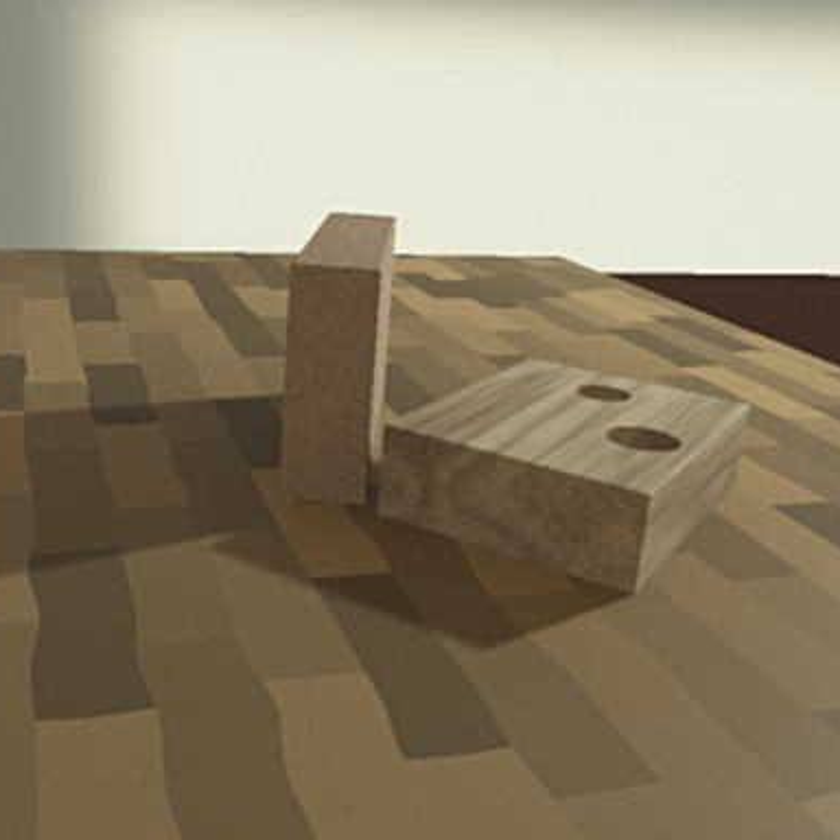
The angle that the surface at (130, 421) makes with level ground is 0 deg.
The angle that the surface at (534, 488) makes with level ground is 90 deg.
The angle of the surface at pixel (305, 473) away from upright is 0 deg.
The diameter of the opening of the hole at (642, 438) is 23 mm.
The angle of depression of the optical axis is 18 deg.
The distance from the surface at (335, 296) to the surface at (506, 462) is 70 mm.
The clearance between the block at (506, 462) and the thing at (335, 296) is 5 mm.
